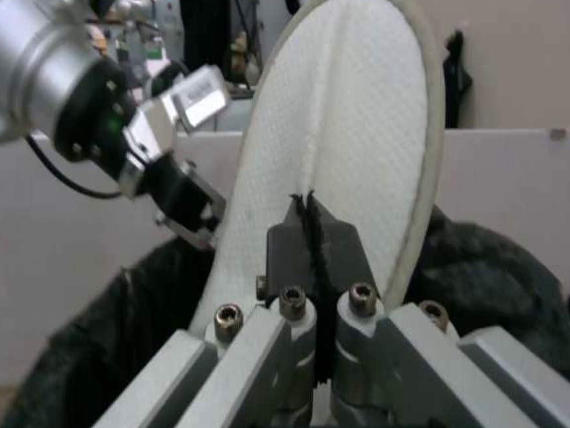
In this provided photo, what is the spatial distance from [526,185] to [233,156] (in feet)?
2.473

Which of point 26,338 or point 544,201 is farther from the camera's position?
point 544,201

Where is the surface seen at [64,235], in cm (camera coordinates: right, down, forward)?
(-44.3, 3.2, 62.6)

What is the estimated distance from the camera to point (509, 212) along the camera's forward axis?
0.841 metres

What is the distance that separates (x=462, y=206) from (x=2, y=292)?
40.79 inches

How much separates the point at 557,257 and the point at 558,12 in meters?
0.536

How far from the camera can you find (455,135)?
0.741 m

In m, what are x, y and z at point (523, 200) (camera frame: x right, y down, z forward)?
(0.620, -0.027, 0.841)

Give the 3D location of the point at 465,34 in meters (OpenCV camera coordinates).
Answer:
(0.729, -0.543, 1.302)

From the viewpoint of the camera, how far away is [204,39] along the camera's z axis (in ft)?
5.679

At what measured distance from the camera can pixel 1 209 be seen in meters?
0.590

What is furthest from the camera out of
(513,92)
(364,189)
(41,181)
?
(513,92)

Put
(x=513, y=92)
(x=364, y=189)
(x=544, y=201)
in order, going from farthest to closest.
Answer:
(x=513, y=92) → (x=544, y=201) → (x=364, y=189)

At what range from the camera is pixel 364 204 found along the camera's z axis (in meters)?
0.164

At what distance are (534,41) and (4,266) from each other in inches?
58.39

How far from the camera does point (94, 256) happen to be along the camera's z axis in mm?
647

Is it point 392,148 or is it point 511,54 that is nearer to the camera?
point 392,148

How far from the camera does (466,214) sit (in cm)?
80.2

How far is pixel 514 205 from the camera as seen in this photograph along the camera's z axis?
83.9 cm

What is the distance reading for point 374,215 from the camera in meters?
0.162

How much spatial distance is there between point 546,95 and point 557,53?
8.8cm

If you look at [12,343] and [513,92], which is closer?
[12,343]

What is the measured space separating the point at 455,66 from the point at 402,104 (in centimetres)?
140.0
